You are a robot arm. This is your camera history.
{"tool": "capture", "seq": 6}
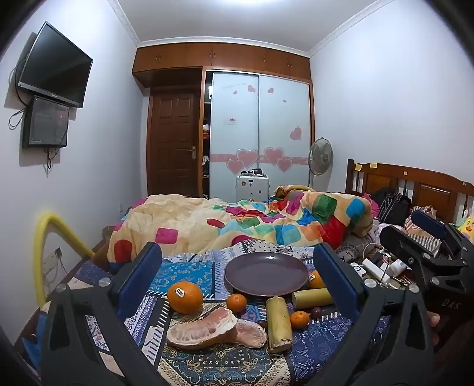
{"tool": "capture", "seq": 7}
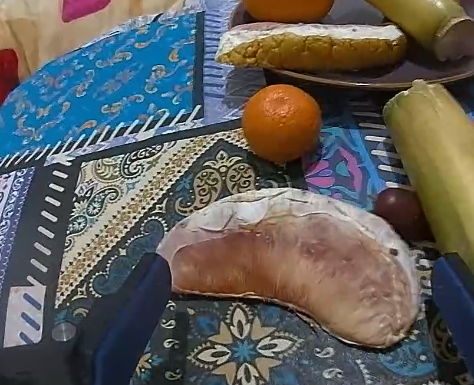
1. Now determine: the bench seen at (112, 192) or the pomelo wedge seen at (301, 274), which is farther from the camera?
the bench
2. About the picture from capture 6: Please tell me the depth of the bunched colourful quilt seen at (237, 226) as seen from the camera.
0.75 m
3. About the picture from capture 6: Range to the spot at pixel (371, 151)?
1.32 m
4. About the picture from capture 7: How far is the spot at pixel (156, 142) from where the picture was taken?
0.20 m
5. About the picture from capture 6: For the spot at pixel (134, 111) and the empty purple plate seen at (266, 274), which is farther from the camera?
the spot at pixel (134, 111)
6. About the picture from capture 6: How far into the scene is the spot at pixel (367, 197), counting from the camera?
1.30 m
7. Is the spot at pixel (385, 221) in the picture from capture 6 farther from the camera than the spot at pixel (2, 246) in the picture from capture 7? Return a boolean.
true
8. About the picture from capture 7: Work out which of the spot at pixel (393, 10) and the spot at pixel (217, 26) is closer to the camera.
the spot at pixel (393, 10)
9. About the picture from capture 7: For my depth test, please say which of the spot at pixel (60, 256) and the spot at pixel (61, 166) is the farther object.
the spot at pixel (61, 166)
